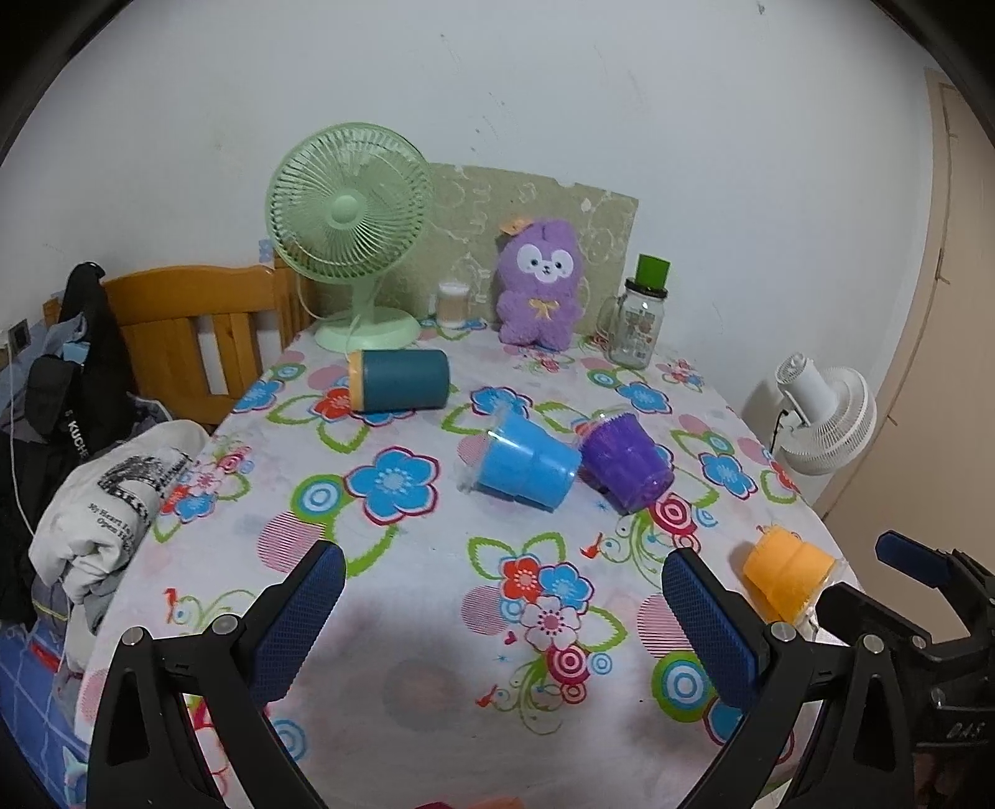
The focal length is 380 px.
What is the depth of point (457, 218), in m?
0.58
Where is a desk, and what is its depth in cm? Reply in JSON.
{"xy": [436, 592], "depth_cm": 24.6}
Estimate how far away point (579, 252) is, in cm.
62.6
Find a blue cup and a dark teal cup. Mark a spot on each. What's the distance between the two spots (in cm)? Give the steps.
Blue cup: at (526, 464), depth: about 29.4 cm
Dark teal cup: at (402, 380), depth: about 39.0 cm
Difference across the image: about 14.7 cm
Depth difference = 39.0 - 29.4 = 9.6 cm
Straight-line distance = sqrt(difference across the image^2 + depth difference^2) = sqrt(14.7^2 + 9.6^2) = 17.6 cm
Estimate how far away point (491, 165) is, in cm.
52.6
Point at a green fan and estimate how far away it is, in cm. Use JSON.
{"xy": [352, 231], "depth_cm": 39.0}
